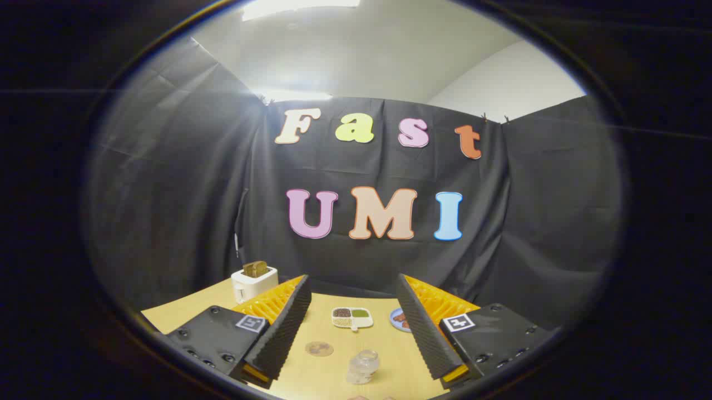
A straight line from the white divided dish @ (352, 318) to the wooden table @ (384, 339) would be 16.1 cm long.
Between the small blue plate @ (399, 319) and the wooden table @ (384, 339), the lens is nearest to the wooden table.
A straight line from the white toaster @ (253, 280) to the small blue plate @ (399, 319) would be 57.7 cm long.
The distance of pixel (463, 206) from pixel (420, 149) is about 46.3 cm.
